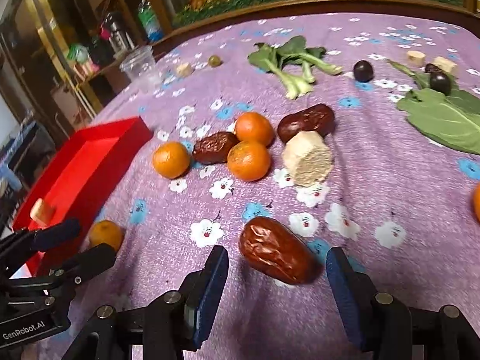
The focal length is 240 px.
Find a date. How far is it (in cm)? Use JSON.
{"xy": [276, 254], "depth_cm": 11.9}
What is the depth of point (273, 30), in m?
0.468
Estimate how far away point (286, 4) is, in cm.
94.1
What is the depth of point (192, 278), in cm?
9.0
